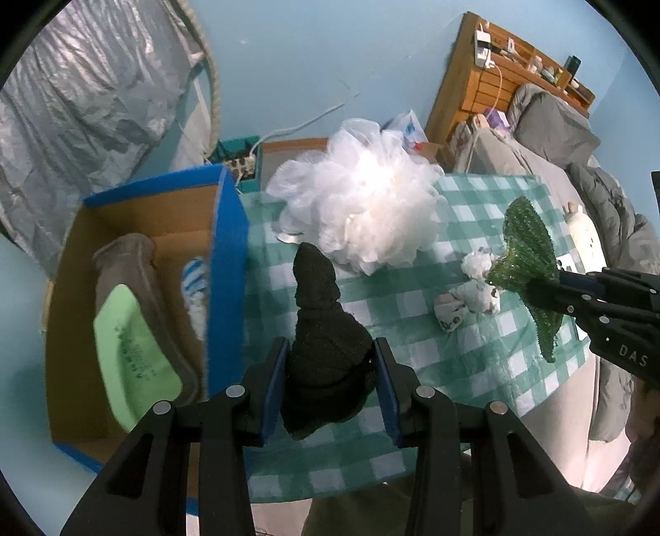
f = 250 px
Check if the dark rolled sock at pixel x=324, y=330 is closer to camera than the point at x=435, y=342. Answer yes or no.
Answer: Yes
